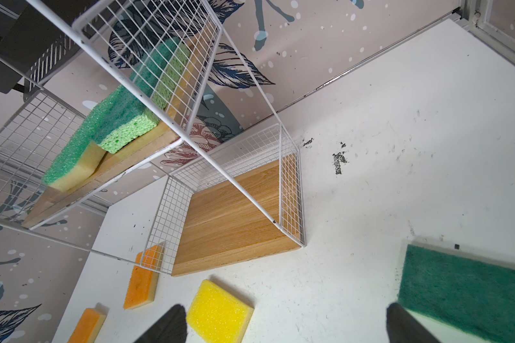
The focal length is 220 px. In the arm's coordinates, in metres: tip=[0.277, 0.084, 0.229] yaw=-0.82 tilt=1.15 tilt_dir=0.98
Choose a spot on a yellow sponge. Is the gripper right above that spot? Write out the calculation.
Yellow sponge: pixel (219, 316)
Where the gripper would land: (369, 340)
Gap right in the image ≈ -0.218 m
Gap up in the image ≈ 0.035 m
Image right, in the arm's axes = (cos(yaw), sin(yaw)) = (cos(-0.82), sin(-0.82)) = (0.682, -0.731)
Image up, in the arm's axes = (-sin(yaw), cos(yaw)) = (0.731, 0.682)
Move = gap right · image right + gap up · image up = -0.218 · (0.682, -0.731) + 0.035 · (0.731, 0.682) = (-0.123, 0.183) m
New position = tip + move = (0.277, 0.084) + (-0.123, 0.183) = (0.154, 0.267) m
Length of the move = √((-0.123)² + 0.183²) = 0.220 m
Lined up (within 0.02 m)? 0.220 ≥ 0.02, so no
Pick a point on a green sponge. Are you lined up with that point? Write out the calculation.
Green sponge: pixel (485, 298)
Where the gripper would land: (369, 340)
Gap right in the image ≈ 0.119 m
Gap up in the image ≈ 0.027 m
Image right, in the arm's axes = (cos(yaw), sin(yaw)) = (cos(-0.82), sin(-0.82)) = (0.682, -0.731)
Image up, in the arm's axes = (-sin(yaw), cos(yaw)) = (0.731, 0.682)
Move = gap right · image right + gap up · image up = 0.119 · (0.682, -0.731) + 0.027 · (0.731, 0.682) = (0.101, -0.069) m
New position = tip + move = (0.277, 0.084) + (0.101, -0.069) = (0.378, 0.015) m
Length of the move = √(0.101² + (-0.069)²) = 0.122 m
Lined up (within 0.02 m)? 0.122 ≥ 0.02, so no
